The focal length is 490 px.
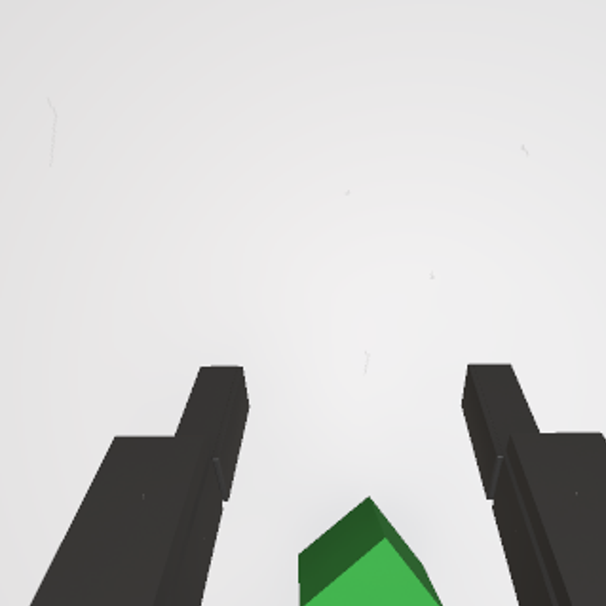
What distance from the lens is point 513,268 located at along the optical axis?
16.3 cm

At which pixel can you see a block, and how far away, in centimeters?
(367, 593), 13.3 centimeters

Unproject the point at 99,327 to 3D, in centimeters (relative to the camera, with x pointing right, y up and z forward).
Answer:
(-6.3, -0.7, 16.1)

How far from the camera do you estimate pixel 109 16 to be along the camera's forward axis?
0.530 ft

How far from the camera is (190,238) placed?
0.162 metres

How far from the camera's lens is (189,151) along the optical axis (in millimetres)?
162

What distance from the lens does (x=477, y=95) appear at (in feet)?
0.536

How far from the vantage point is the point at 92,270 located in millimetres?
161

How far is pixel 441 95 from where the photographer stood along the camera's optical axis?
0.535ft

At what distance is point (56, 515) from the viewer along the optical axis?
161 millimetres

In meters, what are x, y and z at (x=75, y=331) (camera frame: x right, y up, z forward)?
(-0.071, -0.009, 0.161)

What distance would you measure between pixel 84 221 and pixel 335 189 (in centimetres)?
8.1
